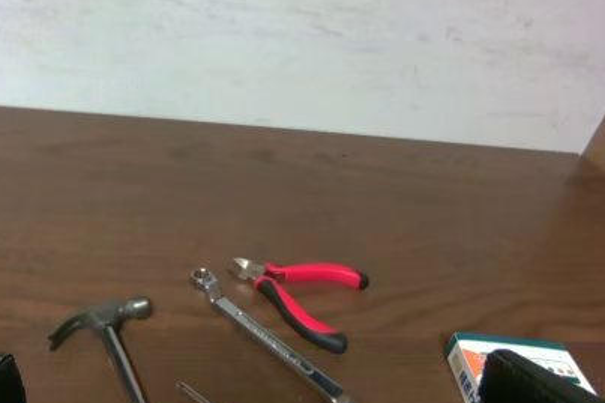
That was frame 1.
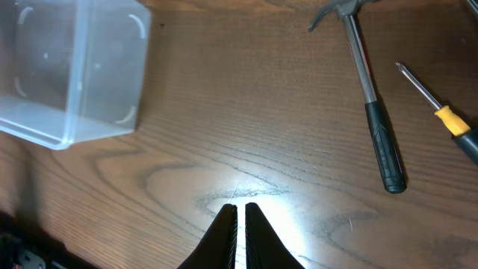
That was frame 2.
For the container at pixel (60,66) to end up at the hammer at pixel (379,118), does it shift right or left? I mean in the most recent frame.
Right
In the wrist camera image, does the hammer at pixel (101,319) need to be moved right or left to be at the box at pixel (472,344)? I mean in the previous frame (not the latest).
Right
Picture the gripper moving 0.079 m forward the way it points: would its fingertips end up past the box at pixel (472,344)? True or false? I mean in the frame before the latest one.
False
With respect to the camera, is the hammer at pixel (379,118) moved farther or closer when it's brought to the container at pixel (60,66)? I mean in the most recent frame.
Farther
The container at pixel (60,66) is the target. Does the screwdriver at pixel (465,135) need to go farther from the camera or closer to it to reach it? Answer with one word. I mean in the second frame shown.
Farther
